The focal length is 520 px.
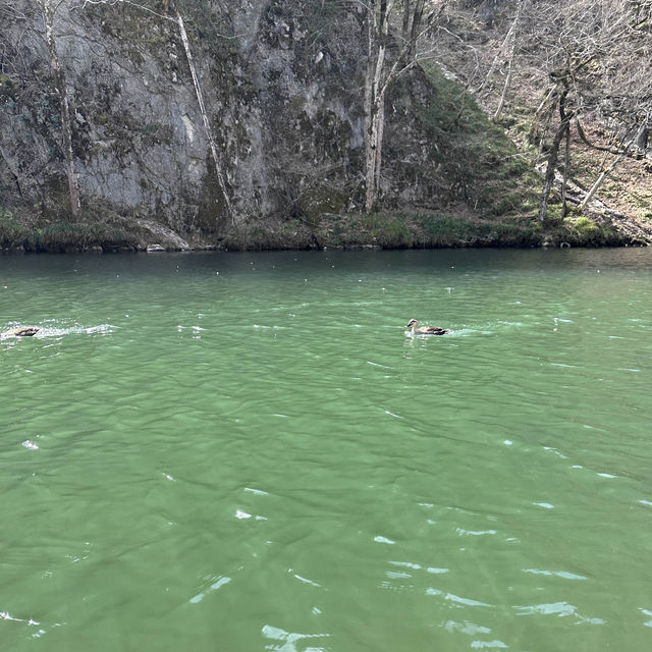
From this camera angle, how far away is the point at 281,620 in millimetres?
3947

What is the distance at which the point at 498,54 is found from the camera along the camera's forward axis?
5075 cm

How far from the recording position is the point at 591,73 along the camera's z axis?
35.8 metres

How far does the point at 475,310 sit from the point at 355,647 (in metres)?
13.9

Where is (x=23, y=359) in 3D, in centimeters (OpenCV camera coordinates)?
(-631, 69, 1091)

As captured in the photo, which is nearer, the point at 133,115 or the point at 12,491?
the point at 12,491

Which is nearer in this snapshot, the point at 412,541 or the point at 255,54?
the point at 412,541

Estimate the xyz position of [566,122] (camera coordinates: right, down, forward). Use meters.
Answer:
(16.96, -14.31, 36.78)

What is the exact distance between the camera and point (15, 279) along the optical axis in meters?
21.5

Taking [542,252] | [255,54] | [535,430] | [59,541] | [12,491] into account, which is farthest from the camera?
[255,54]

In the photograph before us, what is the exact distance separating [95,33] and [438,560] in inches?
1673

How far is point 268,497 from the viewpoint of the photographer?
223 inches

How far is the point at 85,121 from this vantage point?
35531 mm

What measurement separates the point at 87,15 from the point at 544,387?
40.9m

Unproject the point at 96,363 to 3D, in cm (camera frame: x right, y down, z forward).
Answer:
(-466, 75, 1059)

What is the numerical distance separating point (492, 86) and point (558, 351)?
52.0 meters

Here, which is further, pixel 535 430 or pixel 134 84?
pixel 134 84

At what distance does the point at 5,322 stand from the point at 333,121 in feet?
108

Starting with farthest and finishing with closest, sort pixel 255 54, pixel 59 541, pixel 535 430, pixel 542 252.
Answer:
pixel 255 54, pixel 542 252, pixel 535 430, pixel 59 541

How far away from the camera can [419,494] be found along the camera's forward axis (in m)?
5.74

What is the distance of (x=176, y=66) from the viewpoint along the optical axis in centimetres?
3784

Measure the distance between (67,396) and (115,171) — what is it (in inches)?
1220

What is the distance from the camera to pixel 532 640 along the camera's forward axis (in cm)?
377
